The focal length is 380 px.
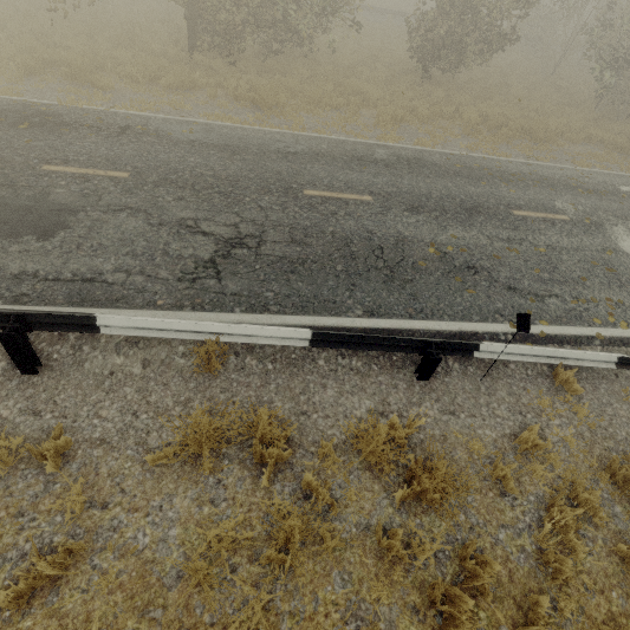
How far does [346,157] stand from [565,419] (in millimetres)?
7648

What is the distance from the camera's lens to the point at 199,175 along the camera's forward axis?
799 cm

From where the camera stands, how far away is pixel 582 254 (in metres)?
7.81

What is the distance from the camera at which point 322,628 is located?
11.2 feet

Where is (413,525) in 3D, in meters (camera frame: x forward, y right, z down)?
(3.69, 0.97, 2.05)

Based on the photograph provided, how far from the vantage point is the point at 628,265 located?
7.77 metres

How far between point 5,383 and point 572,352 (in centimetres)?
762

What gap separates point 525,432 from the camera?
4.66 m

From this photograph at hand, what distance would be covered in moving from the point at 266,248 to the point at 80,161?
445cm

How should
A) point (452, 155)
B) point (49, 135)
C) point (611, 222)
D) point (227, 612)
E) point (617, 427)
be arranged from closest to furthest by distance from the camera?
point (227, 612) < point (617, 427) < point (49, 135) < point (611, 222) < point (452, 155)

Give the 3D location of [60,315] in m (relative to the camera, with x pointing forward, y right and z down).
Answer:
(4.51, -2.91, -0.01)

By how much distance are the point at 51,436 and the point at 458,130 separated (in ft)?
47.3

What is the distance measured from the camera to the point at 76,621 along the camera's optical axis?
3.28 metres

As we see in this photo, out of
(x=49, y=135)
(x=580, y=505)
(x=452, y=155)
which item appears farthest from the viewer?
(x=452, y=155)

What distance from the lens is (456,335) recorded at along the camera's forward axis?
5.90 metres

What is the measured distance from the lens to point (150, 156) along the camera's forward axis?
8.30 metres

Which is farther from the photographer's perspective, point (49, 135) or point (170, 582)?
point (49, 135)

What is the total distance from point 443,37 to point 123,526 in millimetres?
19611

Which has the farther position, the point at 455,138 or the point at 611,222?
the point at 455,138

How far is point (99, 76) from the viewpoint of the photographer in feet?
39.0

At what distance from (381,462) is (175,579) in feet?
7.64

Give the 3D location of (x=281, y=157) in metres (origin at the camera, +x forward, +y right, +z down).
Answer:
(9.15, -0.78, -3.82)

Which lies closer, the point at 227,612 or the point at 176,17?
the point at 227,612
